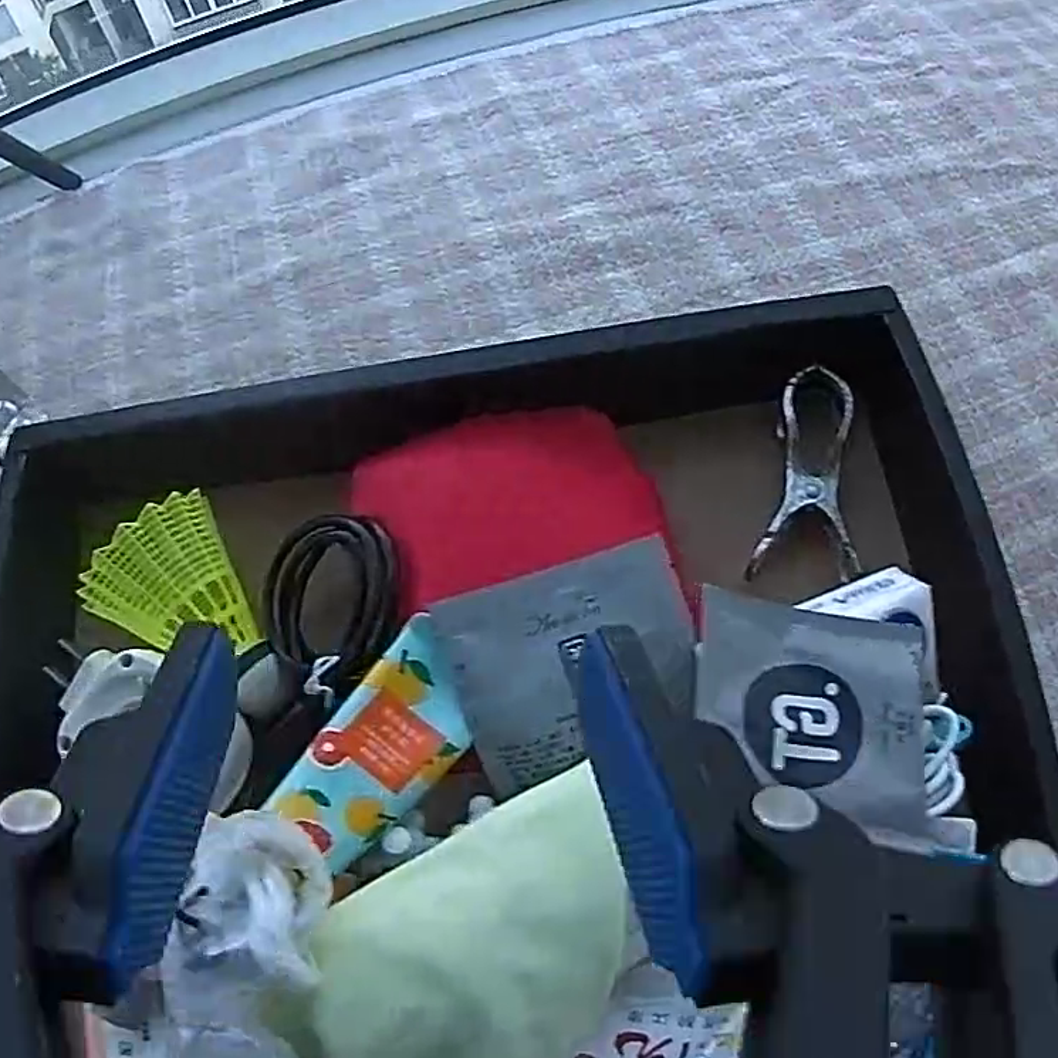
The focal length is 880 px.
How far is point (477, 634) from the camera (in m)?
0.245
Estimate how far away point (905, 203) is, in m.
0.364
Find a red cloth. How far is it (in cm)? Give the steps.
Location: (476, 503)
Edges: (385, 524), (653, 484)
Apparent size = √((653 − 385)² + (524 − 484)²) = 271 px
Actual size ≈ 9.0 cm
Distance from the camera = focal length × actual size / apparent size = 880 × 9.0 / 271 = 29.2 cm
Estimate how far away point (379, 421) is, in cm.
31.6
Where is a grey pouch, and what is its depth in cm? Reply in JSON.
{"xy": [824, 696], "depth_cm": 21.0}
